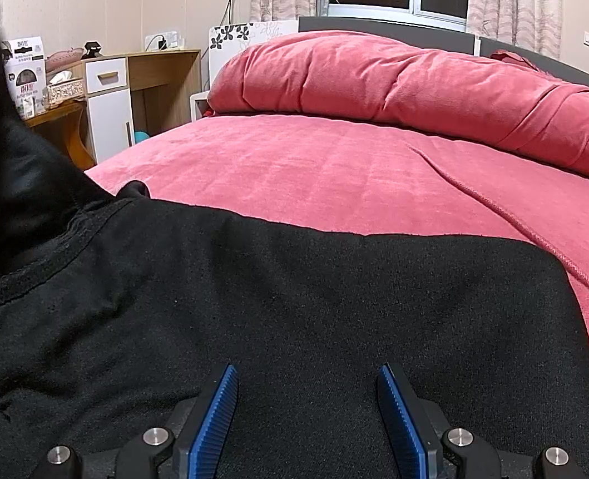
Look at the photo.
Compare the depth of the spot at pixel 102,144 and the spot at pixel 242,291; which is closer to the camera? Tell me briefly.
the spot at pixel 242,291

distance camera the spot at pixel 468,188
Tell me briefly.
It's roughly 31.4 centimetres from the lens.

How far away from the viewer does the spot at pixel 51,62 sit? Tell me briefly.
Around 118.9 centimetres.

